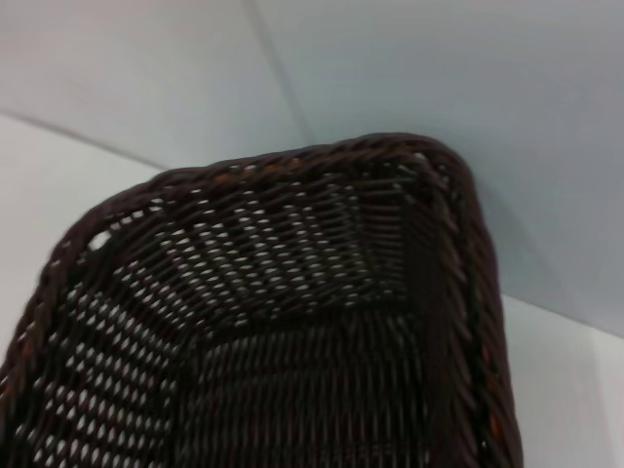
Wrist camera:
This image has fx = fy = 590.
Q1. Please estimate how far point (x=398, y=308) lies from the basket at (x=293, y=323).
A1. ~70 mm

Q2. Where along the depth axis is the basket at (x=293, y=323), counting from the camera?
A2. ~393 mm

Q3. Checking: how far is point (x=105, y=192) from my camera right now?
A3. ~510 mm

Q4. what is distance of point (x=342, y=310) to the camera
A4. ~387 mm

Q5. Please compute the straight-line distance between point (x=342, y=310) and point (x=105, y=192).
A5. ~249 mm

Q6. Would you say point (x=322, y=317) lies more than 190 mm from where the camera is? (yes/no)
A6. yes

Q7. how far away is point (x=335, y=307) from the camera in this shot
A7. ~389 mm

